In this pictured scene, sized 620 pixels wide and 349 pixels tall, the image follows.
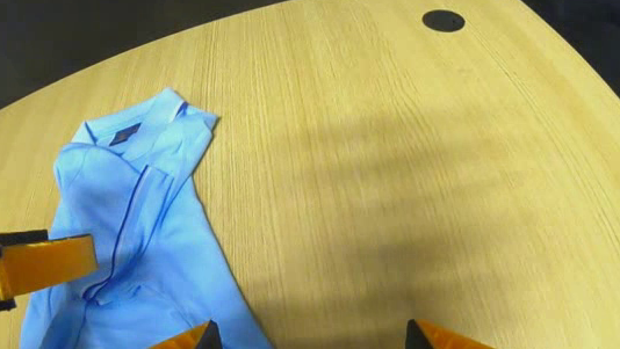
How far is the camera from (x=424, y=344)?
0.124 meters

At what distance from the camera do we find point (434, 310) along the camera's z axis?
227mm

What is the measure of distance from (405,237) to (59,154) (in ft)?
1.271

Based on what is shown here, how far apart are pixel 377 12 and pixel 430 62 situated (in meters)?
0.140

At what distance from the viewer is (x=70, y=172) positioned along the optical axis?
13.90 inches

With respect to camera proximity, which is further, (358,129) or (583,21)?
(583,21)

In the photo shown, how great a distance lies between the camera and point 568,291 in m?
0.205

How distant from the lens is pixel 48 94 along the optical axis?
0.542m

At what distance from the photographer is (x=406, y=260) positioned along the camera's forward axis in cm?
25.3

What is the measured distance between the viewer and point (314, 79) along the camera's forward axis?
393 mm

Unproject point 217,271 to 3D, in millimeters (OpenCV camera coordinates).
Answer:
(-72, 87, 276)

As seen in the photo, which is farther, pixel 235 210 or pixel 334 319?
pixel 235 210

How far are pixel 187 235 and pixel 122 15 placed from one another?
1.314 feet

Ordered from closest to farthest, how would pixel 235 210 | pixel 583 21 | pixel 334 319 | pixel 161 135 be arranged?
pixel 334 319
pixel 235 210
pixel 161 135
pixel 583 21

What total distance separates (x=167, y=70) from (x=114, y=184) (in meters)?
0.229

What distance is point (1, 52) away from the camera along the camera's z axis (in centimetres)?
42.2

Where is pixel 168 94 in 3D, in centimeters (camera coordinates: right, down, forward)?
(-17.1, -11.0, 42.0)

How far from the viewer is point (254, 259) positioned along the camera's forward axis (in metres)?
0.282

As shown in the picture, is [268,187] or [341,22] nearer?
[268,187]

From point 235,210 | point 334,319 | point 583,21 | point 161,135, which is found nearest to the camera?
point 334,319

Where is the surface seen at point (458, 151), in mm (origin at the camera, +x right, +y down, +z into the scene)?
(125, -22, 296)

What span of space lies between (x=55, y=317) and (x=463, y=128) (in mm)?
417

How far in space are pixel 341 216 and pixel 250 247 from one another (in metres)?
0.078
